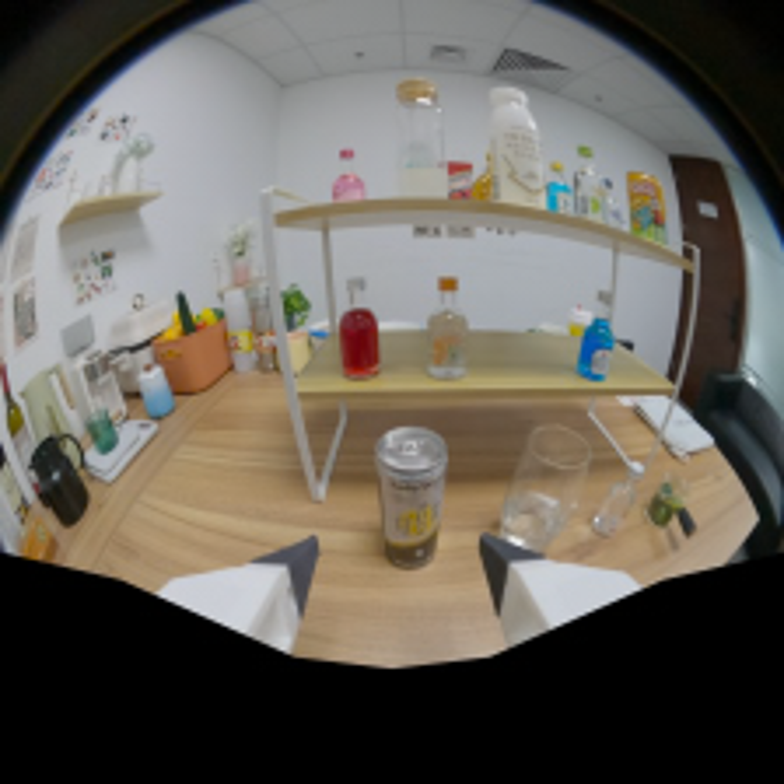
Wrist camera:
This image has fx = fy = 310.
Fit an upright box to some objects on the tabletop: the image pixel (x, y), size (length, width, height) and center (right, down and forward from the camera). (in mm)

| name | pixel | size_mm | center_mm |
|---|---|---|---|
| silver beverage can | [411, 463] | [52, 51, 145] | [15, 109, 258] |
| clear drinking glass | [540, 502] | [70, 65, 135] | [146, 108, 260] |

